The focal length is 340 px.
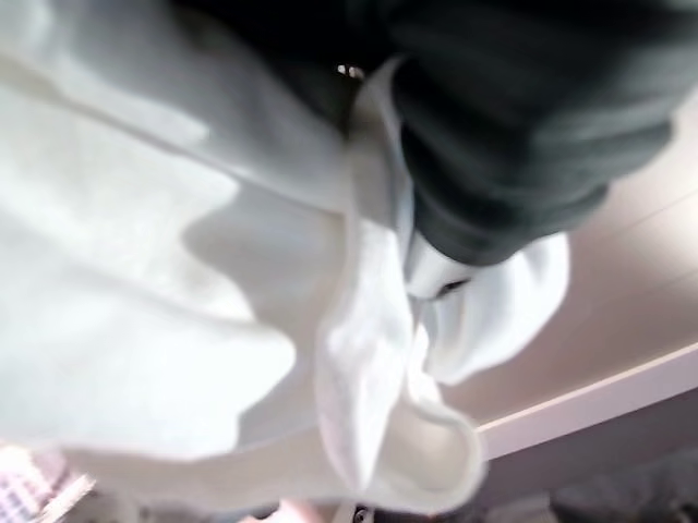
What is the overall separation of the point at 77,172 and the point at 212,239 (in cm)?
3.4

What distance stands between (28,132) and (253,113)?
5.0cm

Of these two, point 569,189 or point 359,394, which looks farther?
point 359,394

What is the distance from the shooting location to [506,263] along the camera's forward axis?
87 millimetres

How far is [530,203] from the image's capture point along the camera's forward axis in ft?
0.232

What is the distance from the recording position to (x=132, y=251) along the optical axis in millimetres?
83

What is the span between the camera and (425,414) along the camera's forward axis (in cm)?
11.1

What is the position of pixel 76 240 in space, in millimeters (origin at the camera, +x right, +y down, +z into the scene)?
(-67, -10, 82)

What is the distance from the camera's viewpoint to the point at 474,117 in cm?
6.2

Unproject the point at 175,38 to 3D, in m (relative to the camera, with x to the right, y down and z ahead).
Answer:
(-0.040, -0.053, 0.075)

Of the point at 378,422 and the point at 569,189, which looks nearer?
the point at 569,189

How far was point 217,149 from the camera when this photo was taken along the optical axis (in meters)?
0.079

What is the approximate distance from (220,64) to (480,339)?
96 mm

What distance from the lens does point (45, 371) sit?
86 mm

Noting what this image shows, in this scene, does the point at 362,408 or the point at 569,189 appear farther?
the point at 362,408

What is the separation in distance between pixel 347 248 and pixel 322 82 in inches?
1.59

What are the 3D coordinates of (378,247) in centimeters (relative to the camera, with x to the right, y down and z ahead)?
(0.5, -0.8, 8.2)

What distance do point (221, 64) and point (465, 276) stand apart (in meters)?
0.077

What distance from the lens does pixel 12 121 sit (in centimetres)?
7.4

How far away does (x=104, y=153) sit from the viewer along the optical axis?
0.080 metres

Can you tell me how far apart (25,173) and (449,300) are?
0.109 metres
